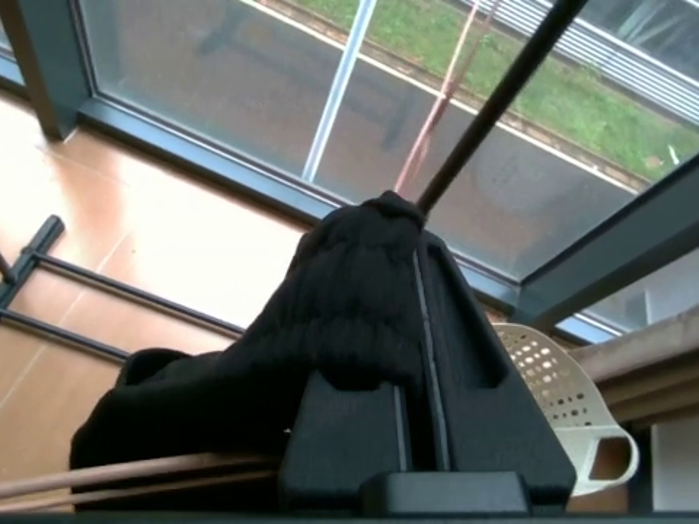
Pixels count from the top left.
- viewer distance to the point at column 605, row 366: 1.3 m.
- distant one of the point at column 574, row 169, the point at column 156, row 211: The point at column 156, row 211.
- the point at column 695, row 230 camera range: 1.0 m.
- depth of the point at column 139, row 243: 1.3 m.
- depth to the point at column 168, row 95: 1.4 m.
